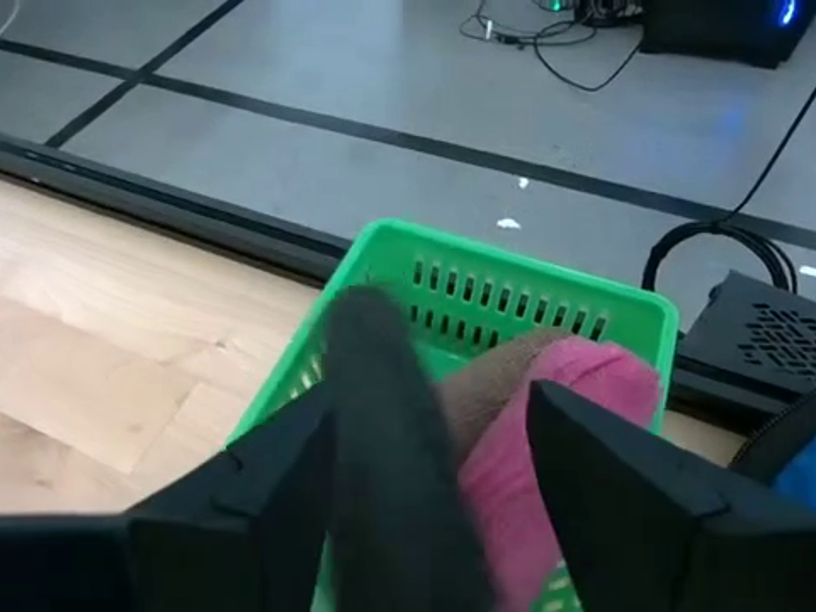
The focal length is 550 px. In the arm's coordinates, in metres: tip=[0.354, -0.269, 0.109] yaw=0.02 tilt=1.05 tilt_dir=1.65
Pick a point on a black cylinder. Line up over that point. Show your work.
Black cylinder: at (393, 408)
Where the gripper would land: (433, 446)
Error right in the picture ~ -0.010 m
Error up in the picture ~ 0.011 m
Picture right, in the arm's axes = (cos(yaw), sin(yaw)) = (cos(0.02), sin(0.02)) = (1.000, 0.020)
Picture up, in the arm's axes = (-sin(yaw), cos(yaw)) = (-0.020, 1.000)
Move = error right * picture right + error up * picture up = -0.010 * (1.000, 0.020) + 0.011 * (-0.020, 1.000) = (-0.010, 0.011) m
Target = tip + move = (0.354, -0.269) + (-0.010, 0.011) = (0.344, -0.258) m
Distance to move = sqrt((-0.010)**2 + 0.011**2) = 0.015 m
Lined up to begin with (within 0.02 m)? 0.015 < 0.02, so yes
